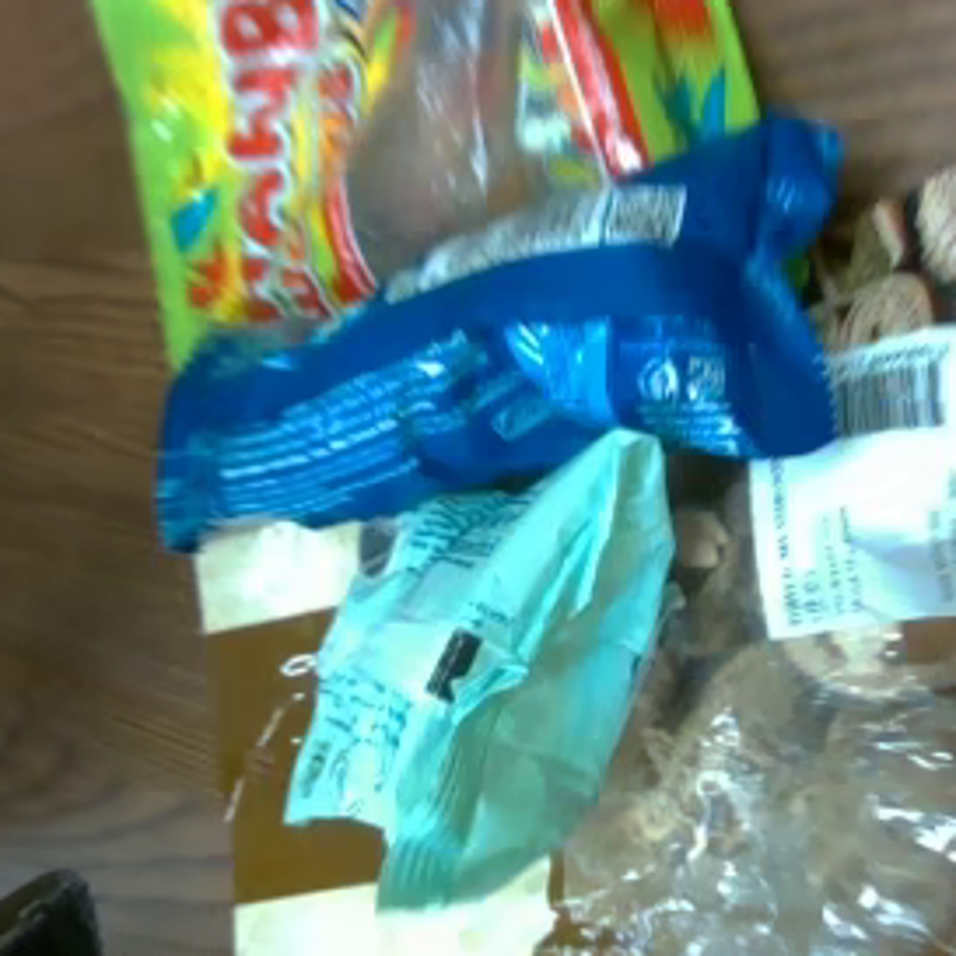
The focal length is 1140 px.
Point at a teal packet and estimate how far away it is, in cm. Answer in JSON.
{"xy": [485, 649], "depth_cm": 17.3}
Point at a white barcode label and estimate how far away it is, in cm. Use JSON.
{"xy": [873, 558], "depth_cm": 18.7}
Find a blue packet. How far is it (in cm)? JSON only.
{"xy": [600, 316], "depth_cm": 18.0}
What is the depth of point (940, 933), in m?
0.181
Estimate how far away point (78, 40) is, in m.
0.342
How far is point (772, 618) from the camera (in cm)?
19.5
